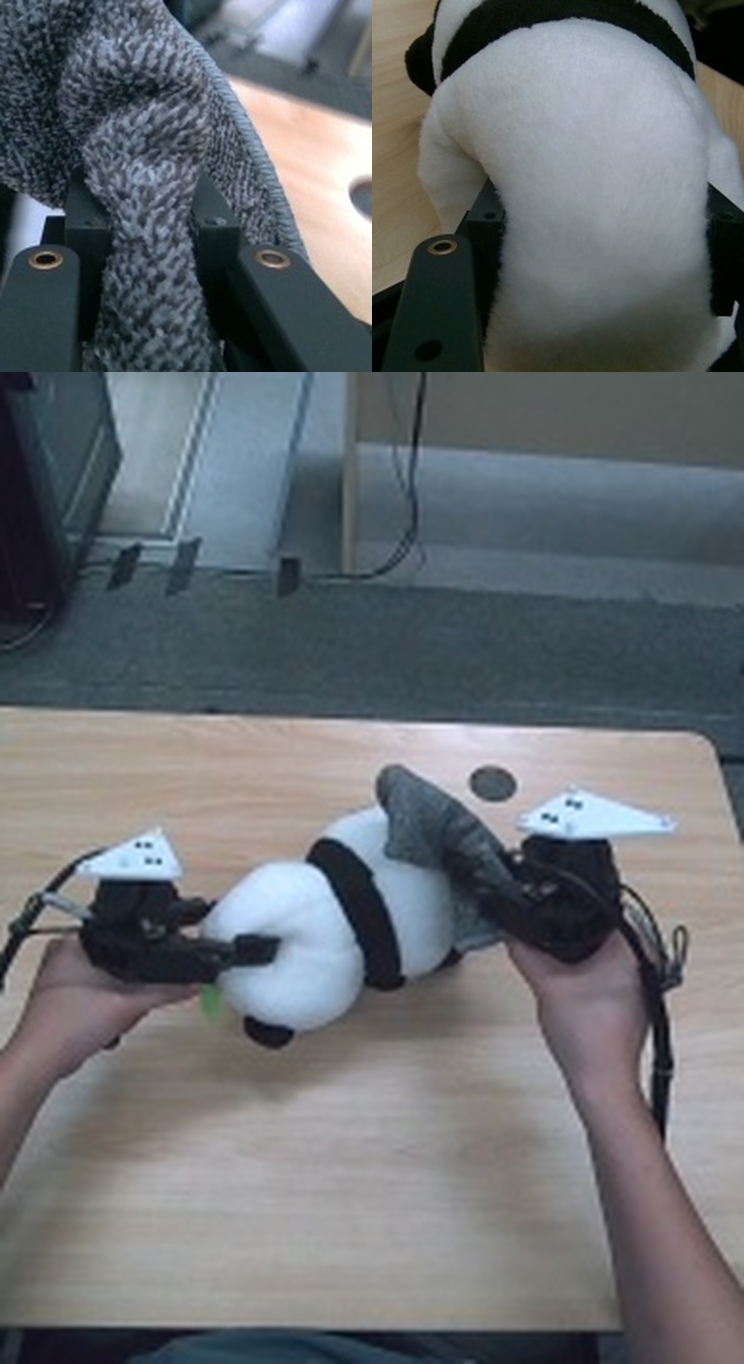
1. camera to the cloth at pixel <78, 84> distance pls
(Unit: millimetres) Digits only.
78
2. which is nearer, the spot at <311, 187> or the spot at <48, 267>
spot at <48, 267>
3. Is the spot at <66, 256> further back in the scene than the spot at <291, 126>? (yes/no)
no
4. Measure how far the spot at <291, 126> and the cloth at pixel <78, 84> are from each other. (Unit: millimetres) Digits only.
347
5. From the camera, how far is the spot at <361, 37>? (Unit: millimetres) Digits only.
1750
6. Estimate how far from the lens the spot at <315, 120> is. (Unit: millimetres) Digits only.
411
7. The spot at <336, 164> — depth? (Unit: millimetres) Digits only.
374
